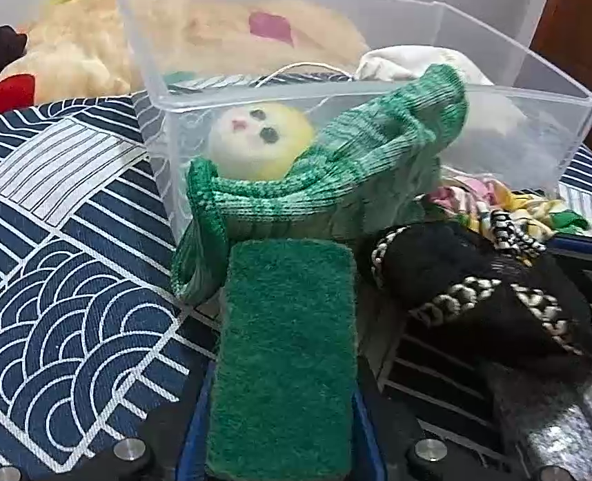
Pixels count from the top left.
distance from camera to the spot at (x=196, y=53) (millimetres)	256
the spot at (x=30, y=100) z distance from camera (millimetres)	460
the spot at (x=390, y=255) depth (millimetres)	126
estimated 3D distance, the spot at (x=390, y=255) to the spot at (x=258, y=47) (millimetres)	209
